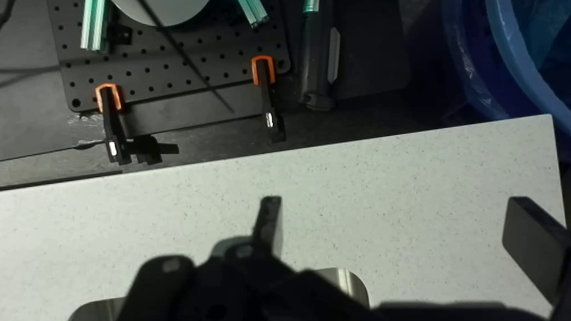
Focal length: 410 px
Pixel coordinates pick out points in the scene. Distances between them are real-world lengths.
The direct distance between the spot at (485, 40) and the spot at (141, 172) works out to 50.7 cm.
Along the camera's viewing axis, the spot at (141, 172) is 52.1 cm out.
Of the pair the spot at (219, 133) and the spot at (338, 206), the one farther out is the spot at (219, 133).
